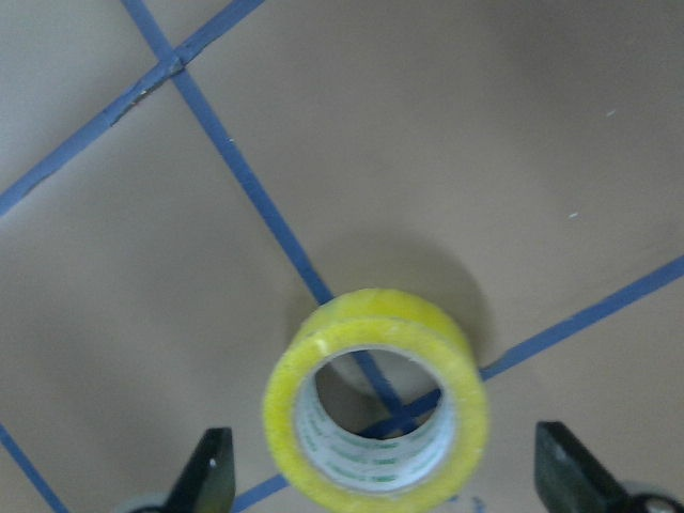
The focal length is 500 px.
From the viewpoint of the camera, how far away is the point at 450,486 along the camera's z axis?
251 mm

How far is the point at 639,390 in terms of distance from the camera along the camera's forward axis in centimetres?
27.3

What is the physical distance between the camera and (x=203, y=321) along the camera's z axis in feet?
0.967

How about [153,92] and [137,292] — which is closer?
[153,92]

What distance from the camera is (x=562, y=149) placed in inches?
9.87

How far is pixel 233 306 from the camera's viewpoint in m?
0.291

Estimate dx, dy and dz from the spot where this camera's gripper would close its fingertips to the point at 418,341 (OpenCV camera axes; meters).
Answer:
(0.023, -0.018, 0.075)

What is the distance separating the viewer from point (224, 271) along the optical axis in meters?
0.287

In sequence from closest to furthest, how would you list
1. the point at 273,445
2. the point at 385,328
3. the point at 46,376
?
the point at 385,328 < the point at 273,445 < the point at 46,376

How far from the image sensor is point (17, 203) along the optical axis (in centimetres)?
29.2

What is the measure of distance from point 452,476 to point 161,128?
23.9 cm

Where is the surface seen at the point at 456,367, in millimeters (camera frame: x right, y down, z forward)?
(53, 52, 235)

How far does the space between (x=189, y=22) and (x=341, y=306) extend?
0.168m

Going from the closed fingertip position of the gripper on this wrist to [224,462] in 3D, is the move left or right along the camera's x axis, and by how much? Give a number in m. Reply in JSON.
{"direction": "left", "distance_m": 0.044}

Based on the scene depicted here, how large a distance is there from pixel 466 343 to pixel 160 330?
179 mm

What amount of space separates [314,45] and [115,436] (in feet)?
0.878

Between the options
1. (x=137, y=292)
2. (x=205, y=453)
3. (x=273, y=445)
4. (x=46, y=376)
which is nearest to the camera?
(x=205, y=453)

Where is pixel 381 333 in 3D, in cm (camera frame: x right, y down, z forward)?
(1.7, 3.7, 23.5)

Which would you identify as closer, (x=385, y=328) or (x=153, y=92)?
(x=385, y=328)

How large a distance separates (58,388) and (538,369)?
11.58 inches

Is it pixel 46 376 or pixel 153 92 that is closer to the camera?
pixel 153 92

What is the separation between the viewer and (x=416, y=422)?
0.968 feet

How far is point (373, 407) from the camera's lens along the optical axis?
29.6 centimetres

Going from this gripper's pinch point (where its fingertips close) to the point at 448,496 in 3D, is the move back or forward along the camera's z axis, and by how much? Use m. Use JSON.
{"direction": "forward", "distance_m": 0.093}

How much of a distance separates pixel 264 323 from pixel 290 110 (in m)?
0.121

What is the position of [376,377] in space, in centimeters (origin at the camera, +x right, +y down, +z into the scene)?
(1.9, 7.1, 29.1)

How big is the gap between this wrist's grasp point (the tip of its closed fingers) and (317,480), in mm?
119
